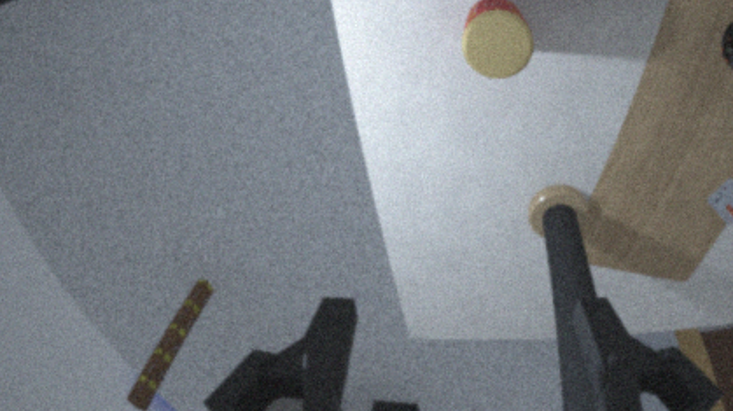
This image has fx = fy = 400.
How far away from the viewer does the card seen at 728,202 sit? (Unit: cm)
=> approx. 44.3 cm
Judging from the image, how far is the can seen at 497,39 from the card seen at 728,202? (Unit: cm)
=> approx. 47.9 cm
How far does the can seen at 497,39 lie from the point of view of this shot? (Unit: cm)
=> approx. 32.2 cm
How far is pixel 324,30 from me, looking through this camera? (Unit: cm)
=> approx. 133.2 cm
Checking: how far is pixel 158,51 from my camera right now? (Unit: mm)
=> approx. 1541 mm
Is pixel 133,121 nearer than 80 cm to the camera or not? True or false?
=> false
